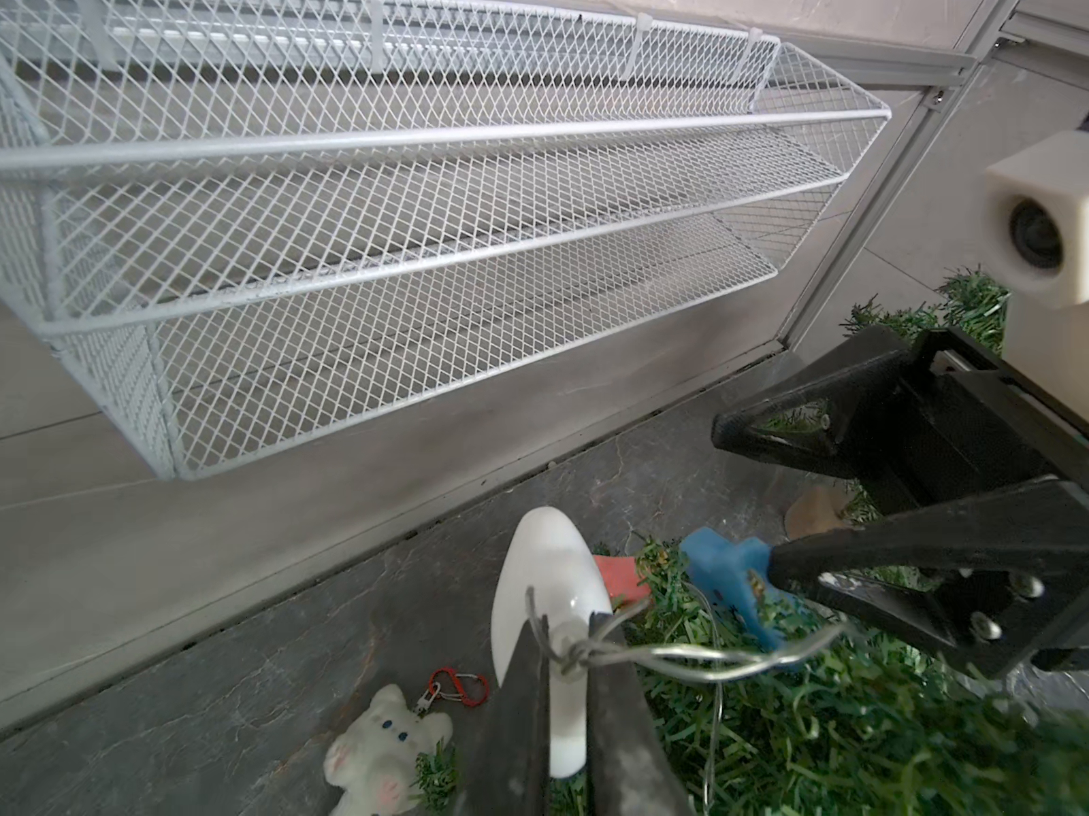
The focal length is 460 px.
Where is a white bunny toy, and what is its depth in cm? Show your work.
Pixel: (369, 766)
Opposite edges: (338, 736), (415, 779)
Apparent span = sqrt((415 - 338)^2 + (779 - 736)^2) = 88 px
Actual span ≈ 6.5 cm
Distance from the camera = focal length * actual span / apparent span = 460 * 6.5 / 88 = 34.0 cm
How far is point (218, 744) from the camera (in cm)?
34.6
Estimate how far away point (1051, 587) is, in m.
0.12
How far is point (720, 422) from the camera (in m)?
0.19
